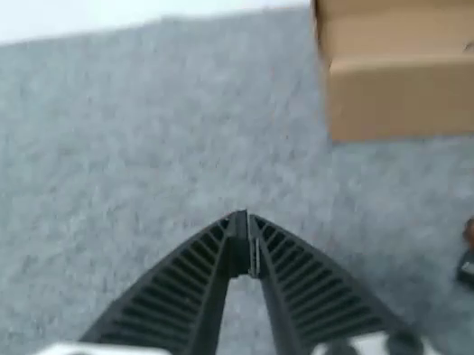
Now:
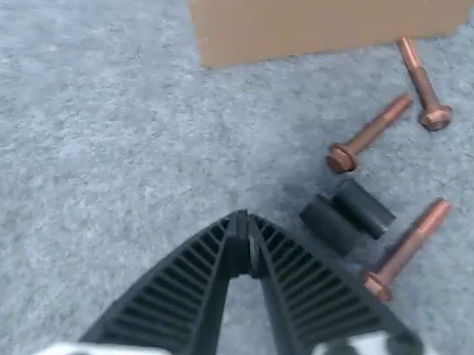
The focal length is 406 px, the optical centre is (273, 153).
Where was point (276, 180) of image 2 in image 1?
[406, 250]
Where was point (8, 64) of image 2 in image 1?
[159, 128]
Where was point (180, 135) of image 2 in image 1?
[304, 197]
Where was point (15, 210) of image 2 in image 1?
[144, 250]
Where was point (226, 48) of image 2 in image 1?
[355, 120]
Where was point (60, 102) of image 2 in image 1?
[198, 160]
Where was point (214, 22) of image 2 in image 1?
[350, 92]
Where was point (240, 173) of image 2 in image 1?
[366, 239]
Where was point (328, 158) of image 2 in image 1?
[466, 233]
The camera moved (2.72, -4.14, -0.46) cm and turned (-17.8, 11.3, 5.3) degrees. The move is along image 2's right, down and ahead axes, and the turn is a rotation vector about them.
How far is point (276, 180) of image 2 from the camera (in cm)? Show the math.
Same point in image 1: (406, 250)
Lens distortion: small
Without the rotation = (406, 250) rotated by (17.8, -11.3, -5.3) degrees = (322, 112)
Parallax in y = 112 − 180 = -68 px
Pixels from centre = 112 − 153 = -41 px
Depth = (focal length × move down − pixels from centre × move ahead) / parallax = (406 × (-4.14) − (-41) × (-0.46)) / (-68) = (-1680.84 − 18.86) / (-68) = -1699.7 / (-68) = 25.0 cm
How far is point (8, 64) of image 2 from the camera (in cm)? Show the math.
Same point in image 1: (159, 128)
Lens distortion: small
Without the rotation = (159, 128) rotated by (17.8, -11.3, -5.3) degrees = (45, 3)
Parallax in y = 3 − 64 = -61 px
Pixels from centre = 3 − 153 = -150 px
Depth = (focal length × move down − pixels from centre × move ahead) / parallax = (406 × (-4.14) − (-150) × (-0.46)) / (-61) = (-1680.84 − 69) / (-61) = -1749.84 / (-61) = 28.7 cm
